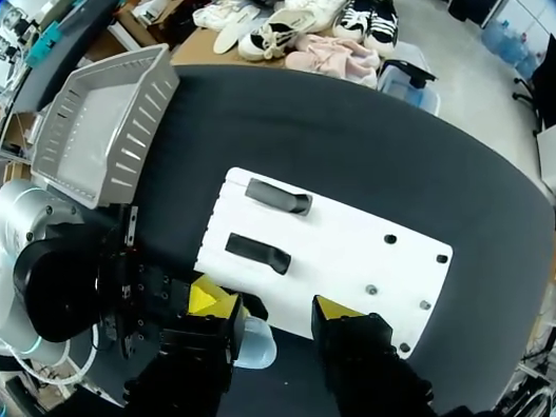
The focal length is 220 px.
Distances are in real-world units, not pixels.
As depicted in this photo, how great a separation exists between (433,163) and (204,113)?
0.321 metres

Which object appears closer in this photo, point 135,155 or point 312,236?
point 312,236

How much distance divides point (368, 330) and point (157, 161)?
316 millimetres

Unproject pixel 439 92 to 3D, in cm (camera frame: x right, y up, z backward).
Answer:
(105.7, 77.5, -102.7)

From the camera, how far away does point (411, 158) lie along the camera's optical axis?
0.243 m

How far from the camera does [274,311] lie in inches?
9.18

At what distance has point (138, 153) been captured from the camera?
0.264m

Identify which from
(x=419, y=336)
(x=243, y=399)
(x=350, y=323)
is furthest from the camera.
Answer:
(x=243, y=399)

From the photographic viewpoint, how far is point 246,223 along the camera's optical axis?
248mm

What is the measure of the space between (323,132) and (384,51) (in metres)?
0.521

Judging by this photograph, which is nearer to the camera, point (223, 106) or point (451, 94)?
point (223, 106)

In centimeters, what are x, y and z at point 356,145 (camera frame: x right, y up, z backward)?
(9.5, 7.7, -25.3)

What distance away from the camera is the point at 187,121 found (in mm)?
284

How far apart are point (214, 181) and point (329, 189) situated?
0.139 metres

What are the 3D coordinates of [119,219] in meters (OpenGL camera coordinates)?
(-0.109, -0.007, -0.126)

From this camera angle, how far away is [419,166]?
0.241m

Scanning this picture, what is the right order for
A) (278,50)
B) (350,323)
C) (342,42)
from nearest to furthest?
(350,323)
(342,42)
(278,50)

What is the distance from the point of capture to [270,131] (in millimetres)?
267

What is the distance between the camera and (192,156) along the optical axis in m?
0.275

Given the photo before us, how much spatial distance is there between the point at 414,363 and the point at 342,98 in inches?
14.97

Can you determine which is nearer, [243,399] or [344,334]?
[344,334]

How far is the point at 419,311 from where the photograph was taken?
212mm

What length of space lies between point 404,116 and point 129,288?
359 millimetres
